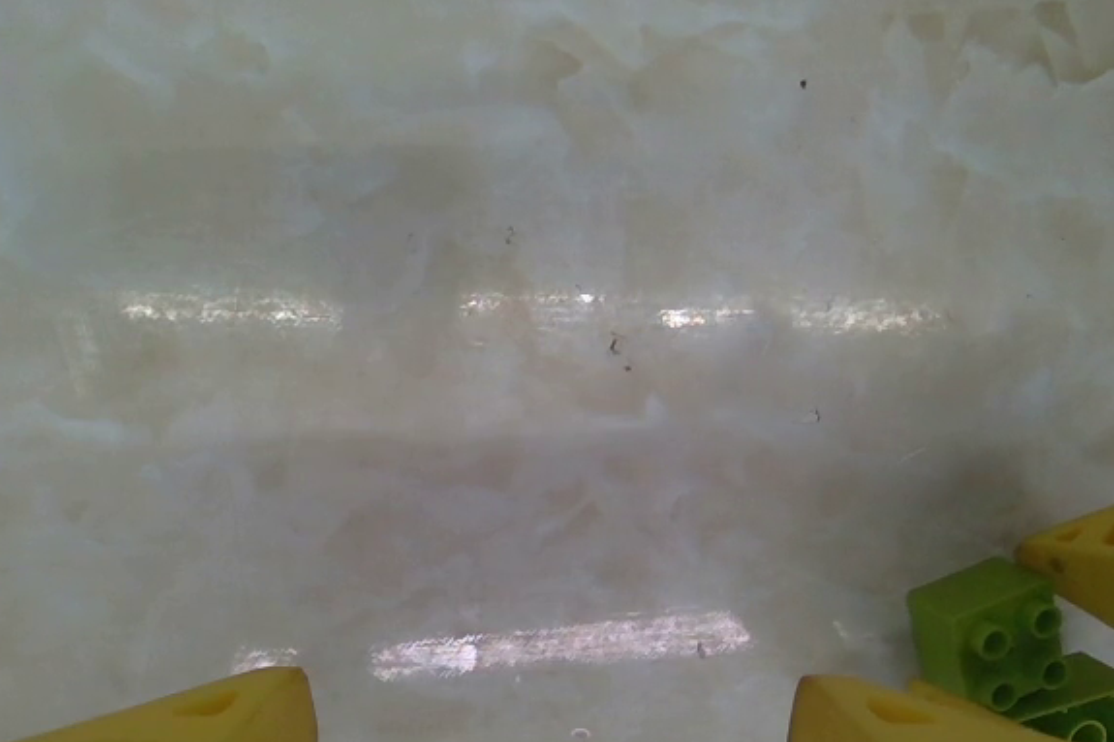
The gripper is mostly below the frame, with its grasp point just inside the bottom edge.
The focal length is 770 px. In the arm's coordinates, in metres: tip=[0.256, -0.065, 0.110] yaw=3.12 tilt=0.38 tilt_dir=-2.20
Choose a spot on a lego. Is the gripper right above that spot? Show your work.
Lego: pixel (989, 620)
Going straight down, the gripper lands at: (464, 512)
Error right in the image ≈ 0.137 m
Error up in the image ≈ -0.030 m
Image right, in the arm's axes = (cos(yaw), sin(yaw)) = (cos(3.12), sin(3.12)) = (-1.000, 0.022)
Image up, in the arm's axes = (-sin(yaw), cos(yaw)) = (-0.022, -1.000)
Move = error right × image right + error up × image up = 0.137 × (-1.000, 0.022) + (-0.030) × (-0.022, -1.000) = (-0.136, 0.033) m
Target = tip + move = (0.256, -0.065) + (-0.136, 0.033) = (0.120, -0.032) m
Distance to move = √((-0.136)² + 0.033²) = 0.140 m
Lined up (within 0.02 m)? 0.140 ≥ 0.02, so no
